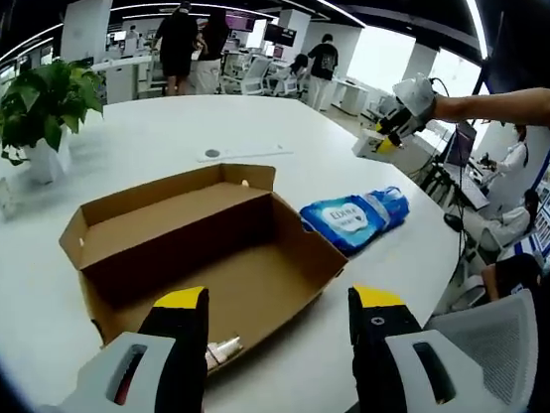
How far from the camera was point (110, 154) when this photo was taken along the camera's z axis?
42.8 centimetres

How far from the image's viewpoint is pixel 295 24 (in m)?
4.599

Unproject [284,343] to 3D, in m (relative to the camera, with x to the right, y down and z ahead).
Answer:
(0.011, 0.184, 0.239)

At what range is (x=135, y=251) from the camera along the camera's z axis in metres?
0.201

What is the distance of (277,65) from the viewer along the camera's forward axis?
2910mm

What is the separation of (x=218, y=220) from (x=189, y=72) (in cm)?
282.5

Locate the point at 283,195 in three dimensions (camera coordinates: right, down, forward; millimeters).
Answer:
(19, -25, 465)

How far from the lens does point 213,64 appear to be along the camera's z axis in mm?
2205

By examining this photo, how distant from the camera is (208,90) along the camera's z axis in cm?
245.1

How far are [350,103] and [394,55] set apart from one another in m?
1.895

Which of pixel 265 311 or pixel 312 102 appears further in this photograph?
pixel 312 102

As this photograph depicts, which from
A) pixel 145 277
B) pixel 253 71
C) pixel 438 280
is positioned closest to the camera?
pixel 145 277

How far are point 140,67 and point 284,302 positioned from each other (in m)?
3.531

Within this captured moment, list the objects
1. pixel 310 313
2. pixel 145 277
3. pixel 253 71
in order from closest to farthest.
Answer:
pixel 145 277 → pixel 310 313 → pixel 253 71

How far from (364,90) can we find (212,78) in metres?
3.402

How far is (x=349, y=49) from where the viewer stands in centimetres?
438.2

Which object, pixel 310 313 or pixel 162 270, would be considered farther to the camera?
pixel 310 313

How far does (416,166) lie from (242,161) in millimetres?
2583

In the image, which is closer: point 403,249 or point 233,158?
point 403,249

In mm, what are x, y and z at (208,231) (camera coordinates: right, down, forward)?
(-89, 35, 273)

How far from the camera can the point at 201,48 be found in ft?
6.544

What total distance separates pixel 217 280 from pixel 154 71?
3107 millimetres

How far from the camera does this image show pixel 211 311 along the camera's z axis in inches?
9.76
